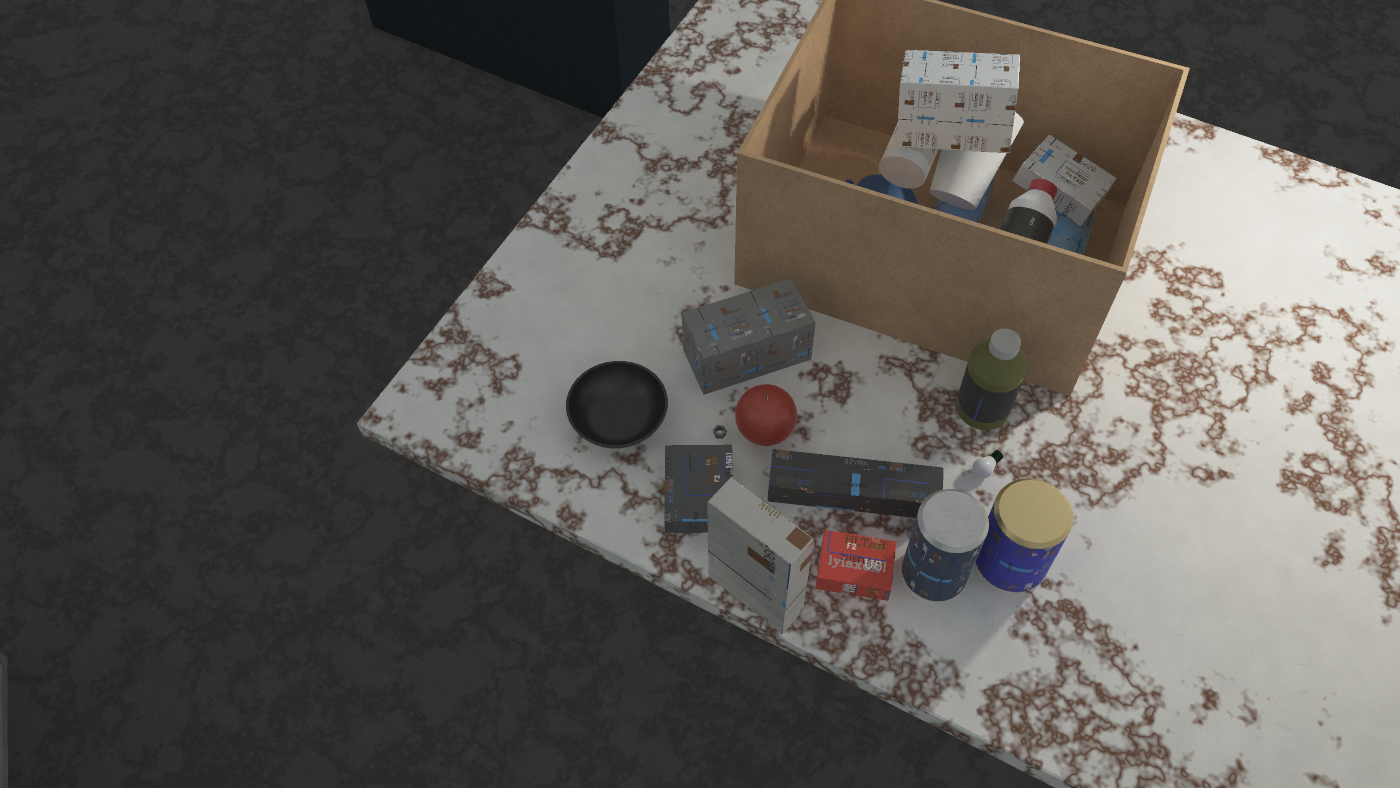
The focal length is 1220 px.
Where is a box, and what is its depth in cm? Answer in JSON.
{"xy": [1067, 177], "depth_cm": 138.3}
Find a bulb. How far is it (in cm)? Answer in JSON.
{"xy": [986, 464], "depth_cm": 127.8}
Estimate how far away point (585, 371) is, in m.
1.335
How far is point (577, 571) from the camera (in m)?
2.131
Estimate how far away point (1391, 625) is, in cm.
120.1
